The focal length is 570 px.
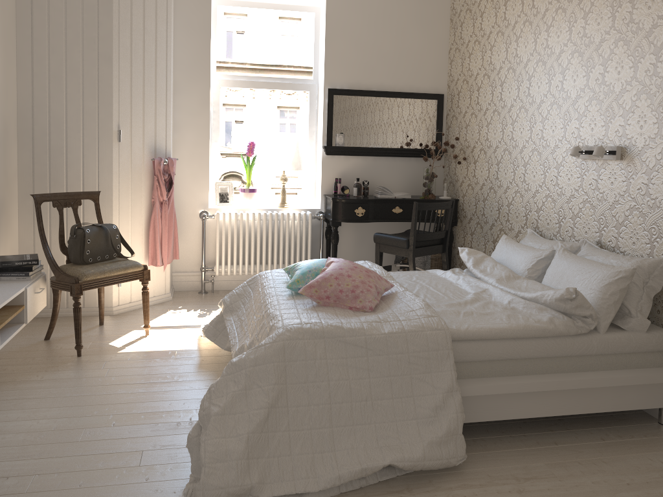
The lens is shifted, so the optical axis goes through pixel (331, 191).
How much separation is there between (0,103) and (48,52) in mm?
522

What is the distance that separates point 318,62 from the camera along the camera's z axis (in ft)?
16.8

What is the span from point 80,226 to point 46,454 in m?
1.75

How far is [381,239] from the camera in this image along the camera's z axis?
4.28 metres

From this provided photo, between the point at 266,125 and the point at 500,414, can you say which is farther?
the point at 266,125

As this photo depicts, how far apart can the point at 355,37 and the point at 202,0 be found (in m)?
1.30

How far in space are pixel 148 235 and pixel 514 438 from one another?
291 cm

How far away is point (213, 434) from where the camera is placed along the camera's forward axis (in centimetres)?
196

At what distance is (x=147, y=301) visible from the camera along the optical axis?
362 centimetres

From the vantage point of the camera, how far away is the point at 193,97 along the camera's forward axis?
4680 mm

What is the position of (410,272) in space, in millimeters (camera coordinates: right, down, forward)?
(482, 493, 3469)

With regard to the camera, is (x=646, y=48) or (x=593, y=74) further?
(x=593, y=74)

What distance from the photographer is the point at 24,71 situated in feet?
12.5

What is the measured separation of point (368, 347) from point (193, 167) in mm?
2910

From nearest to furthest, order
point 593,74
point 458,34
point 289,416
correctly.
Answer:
point 289,416
point 593,74
point 458,34

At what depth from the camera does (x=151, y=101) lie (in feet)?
13.8

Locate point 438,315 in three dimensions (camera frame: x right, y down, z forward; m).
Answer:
(0.45, 0.52, 2.39)

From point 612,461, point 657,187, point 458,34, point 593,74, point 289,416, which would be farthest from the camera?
point 458,34

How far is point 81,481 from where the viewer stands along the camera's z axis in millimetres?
2044

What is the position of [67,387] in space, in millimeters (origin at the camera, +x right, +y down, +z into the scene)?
(-1306, 972, 2827)

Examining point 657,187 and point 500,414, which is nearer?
point 500,414

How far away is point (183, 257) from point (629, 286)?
11.0 ft

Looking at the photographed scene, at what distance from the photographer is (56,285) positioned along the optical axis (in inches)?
131
